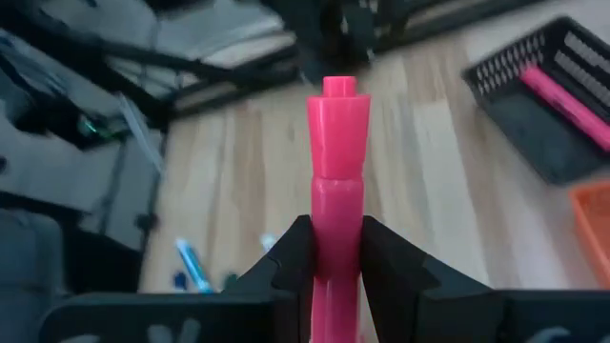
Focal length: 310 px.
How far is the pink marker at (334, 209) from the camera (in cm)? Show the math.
True size ≈ 1.5 cm
Edges: (311, 209), (363, 209)
Apparent size = 363 - 311 = 52 px
Depth = focal length × true size / apparent size = 310 × 1.5 / 52 = 8.9 cm
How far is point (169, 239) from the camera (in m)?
0.507
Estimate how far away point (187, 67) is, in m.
0.478
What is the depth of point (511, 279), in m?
0.294
